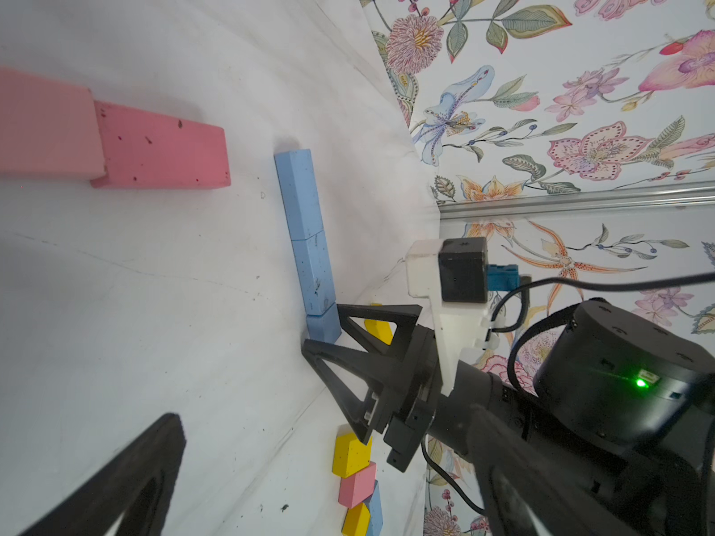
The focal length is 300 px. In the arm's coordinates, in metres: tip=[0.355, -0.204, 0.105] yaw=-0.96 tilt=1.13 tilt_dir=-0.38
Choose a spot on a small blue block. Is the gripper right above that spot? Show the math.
Small blue block: at (324, 326)
Where the gripper would land: (154, 382)
Offset right in the image ~ 0.130 m
Offset up in the image ~ 0.008 m
Image right, in the arm's axes = (cos(yaw), sin(yaw)) = (cos(-0.96), sin(-0.96)) = (0.574, -0.819)
Image up, in the arm's axes = (-sin(yaw), cos(yaw)) = (0.819, 0.574)
Move = offset right * image right + offset up * image up = 0.130 * (0.574, -0.819) + 0.008 * (0.819, 0.574) = (0.081, -0.102) m
New position = tip + move = (0.355, -0.204) + (0.081, -0.102) = (0.436, -0.306) m
Distance to move = sqrt(0.081**2 + (-0.102)**2) = 0.130 m
Lined up (within 0.02 m)? 0.130 >= 0.02, so no
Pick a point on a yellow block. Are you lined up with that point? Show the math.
Yellow block: at (351, 460)
Where the gripper would land: (154, 382)
Offset right in the image ~ 0.186 m
Offset up in the image ~ -0.120 m
Image right, in the arm's axes = (cos(yaw), sin(yaw)) = (cos(-0.96), sin(-0.96)) = (0.574, -0.819)
Image up, in the arm's axes = (-sin(yaw), cos(yaw)) = (0.819, 0.574)
Move = offset right * image right + offset up * image up = 0.186 * (0.574, -0.819) + (-0.120) * (0.819, 0.574) = (0.008, -0.221) m
New position = tip + move = (0.355, -0.204) + (0.008, -0.221) = (0.363, -0.425) m
Distance to move = sqrt(0.008**2 + (-0.221)**2) = 0.221 m
Lined up (within 0.02 m)? 0.221 >= 0.02, so no
